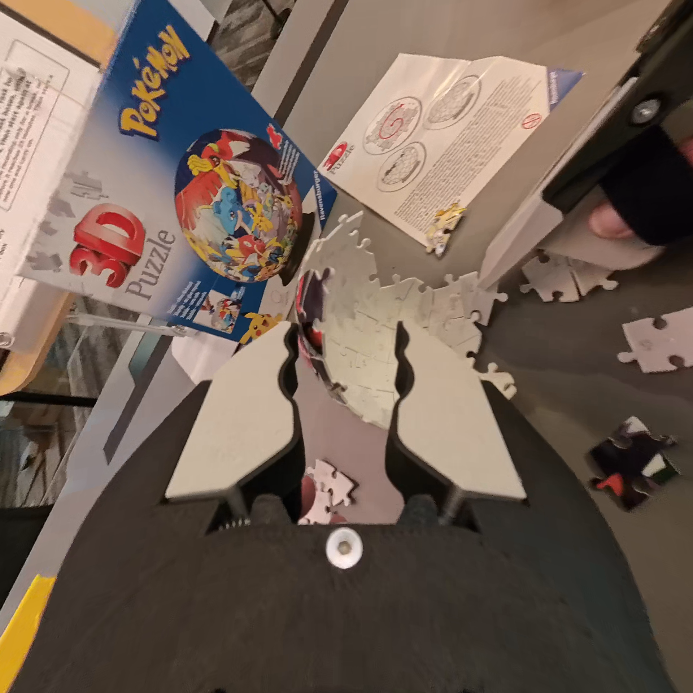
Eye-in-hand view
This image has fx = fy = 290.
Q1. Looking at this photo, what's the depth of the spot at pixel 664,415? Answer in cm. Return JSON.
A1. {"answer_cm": 13.8}

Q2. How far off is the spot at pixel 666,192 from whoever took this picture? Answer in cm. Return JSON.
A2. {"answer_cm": 10.5}

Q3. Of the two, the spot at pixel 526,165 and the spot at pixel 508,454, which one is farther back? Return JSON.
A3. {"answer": "spot at pixel 526,165"}

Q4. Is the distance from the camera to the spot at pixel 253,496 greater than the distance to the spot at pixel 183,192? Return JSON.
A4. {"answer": false}

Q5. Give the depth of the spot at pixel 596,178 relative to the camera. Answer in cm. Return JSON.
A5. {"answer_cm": 11.3}

